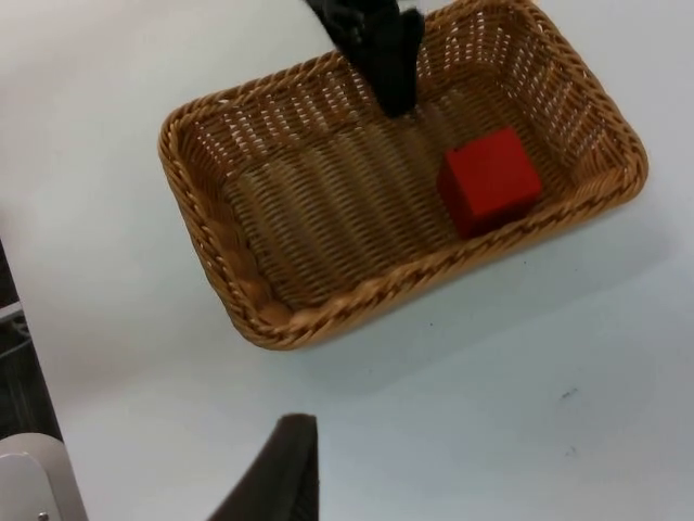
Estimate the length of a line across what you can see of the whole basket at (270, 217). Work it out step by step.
Physical size ≈ 29.8 cm
Edge pixels: (195, 245), (596, 81)
Size in the image = √((596 - 195)² + (245 - 81)²) = 433 px
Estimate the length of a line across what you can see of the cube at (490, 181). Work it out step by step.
Physical size ≈ 6.5 cm
Edge pixels: (445, 202), (532, 163)
Size in the image = √((532 - 445)² + (202 - 163)²) = 95 px
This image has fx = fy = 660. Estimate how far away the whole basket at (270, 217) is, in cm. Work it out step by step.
Depth = focal length × physical size / size in the image = 660 × 29.8 / 433 = 45.4 cm
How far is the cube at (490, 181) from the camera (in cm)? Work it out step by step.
Depth = focal length × physical size / size in the image = 660 × 6.5 / 95 = 45.2 cm
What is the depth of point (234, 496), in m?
0.09
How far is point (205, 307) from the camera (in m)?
0.47
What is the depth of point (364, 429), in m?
0.43
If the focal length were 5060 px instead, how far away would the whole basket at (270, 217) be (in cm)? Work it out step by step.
Depth = focal length × physical size / size in the image = 5060 × 29.8 / 433 = 348.2 cm
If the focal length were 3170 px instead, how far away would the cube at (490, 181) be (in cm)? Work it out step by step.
Depth = focal length × physical size / size in the image = 3170 × 6.5 / 95 = 216.9 cm
